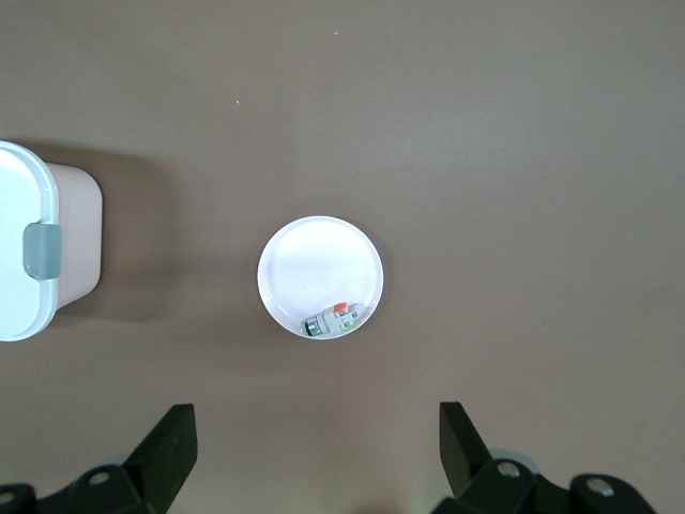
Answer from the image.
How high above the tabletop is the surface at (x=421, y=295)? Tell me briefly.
It's 0 millimetres up.
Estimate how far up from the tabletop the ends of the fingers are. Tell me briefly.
The drop is 459 millimetres.
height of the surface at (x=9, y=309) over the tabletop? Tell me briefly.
It's 154 millimetres up.
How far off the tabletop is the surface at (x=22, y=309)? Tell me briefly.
It's 155 millimetres up.
